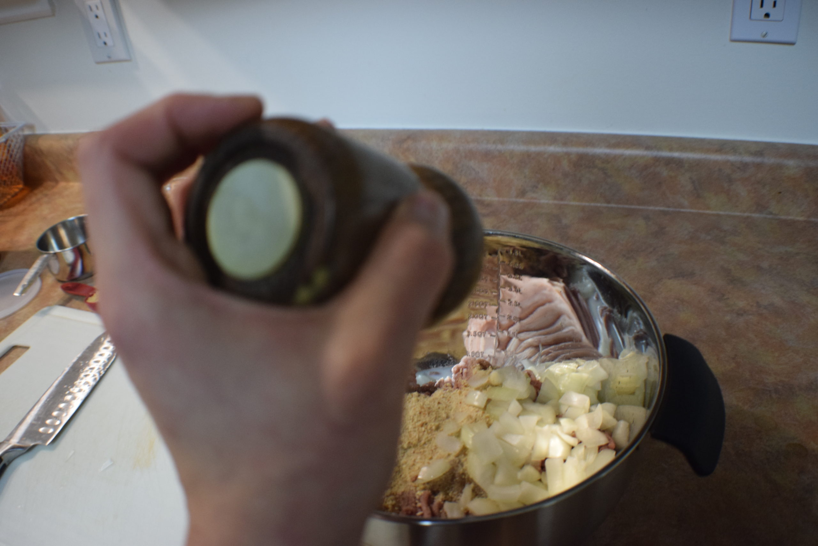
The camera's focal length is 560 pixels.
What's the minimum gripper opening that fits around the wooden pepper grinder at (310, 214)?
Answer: 6.1 centimetres
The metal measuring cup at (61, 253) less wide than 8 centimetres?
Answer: yep
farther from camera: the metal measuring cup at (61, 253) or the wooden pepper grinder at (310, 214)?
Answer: the metal measuring cup
